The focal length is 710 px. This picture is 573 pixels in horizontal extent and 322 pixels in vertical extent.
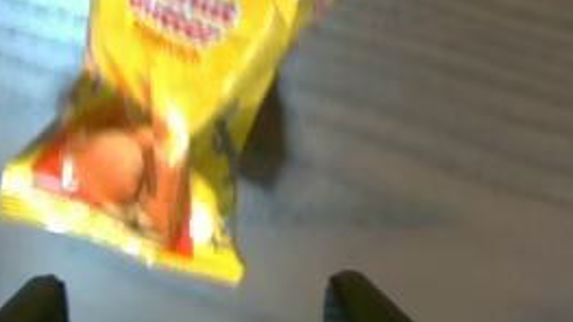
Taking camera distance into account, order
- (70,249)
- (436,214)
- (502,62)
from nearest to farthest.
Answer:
1. (502,62)
2. (436,214)
3. (70,249)

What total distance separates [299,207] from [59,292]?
113mm

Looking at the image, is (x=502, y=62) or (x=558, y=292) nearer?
(x=502, y=62)

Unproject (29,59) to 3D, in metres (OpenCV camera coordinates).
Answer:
(-0.067, -0.026, 0.175)

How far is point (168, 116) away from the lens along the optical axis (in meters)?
0.140

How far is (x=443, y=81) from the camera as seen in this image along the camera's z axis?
6.63 inches

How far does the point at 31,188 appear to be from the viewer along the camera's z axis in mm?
168

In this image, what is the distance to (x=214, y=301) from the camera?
8.87 inches

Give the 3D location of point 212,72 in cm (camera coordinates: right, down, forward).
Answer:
(-1.4, -1.7, 13.2)

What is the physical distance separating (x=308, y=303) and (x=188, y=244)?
66 millimetres

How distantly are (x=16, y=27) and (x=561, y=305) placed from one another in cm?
16.3

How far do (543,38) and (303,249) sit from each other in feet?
0.283

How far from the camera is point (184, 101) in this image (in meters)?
0.137

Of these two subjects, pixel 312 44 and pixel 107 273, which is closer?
pixel 312 44

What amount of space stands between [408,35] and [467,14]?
1.3 centimetres

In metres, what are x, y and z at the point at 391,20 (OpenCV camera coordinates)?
(0.023, -0.032, 0.160)

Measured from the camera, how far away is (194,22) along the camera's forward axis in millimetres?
127

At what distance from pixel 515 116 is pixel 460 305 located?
0.215 ft

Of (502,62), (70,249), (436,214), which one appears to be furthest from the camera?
(70,249)

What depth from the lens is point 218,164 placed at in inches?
6.25

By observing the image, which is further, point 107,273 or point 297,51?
point 107,273

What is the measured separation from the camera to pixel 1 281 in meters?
0.232

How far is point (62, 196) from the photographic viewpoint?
0.538ft
